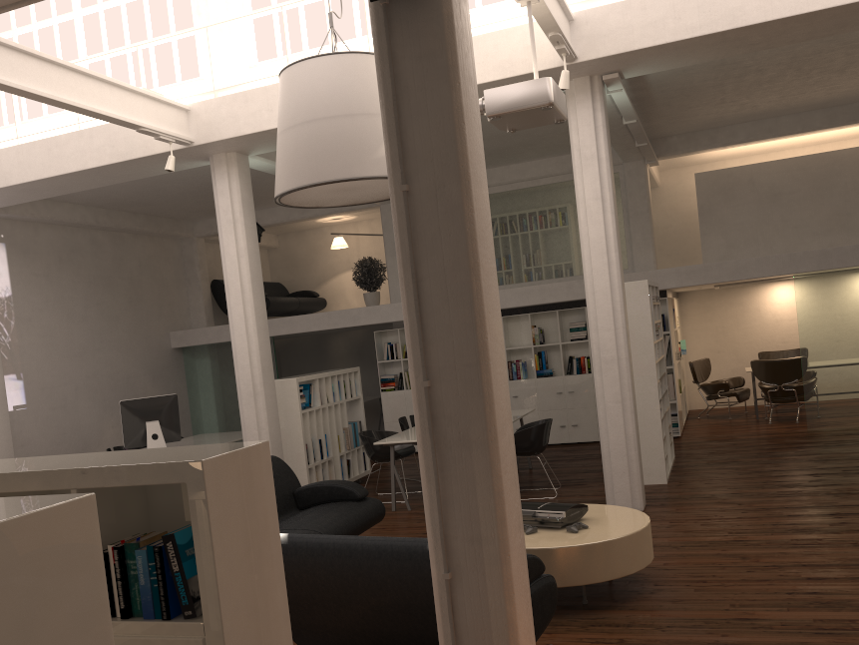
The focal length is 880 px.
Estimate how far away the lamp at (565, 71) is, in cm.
896.9
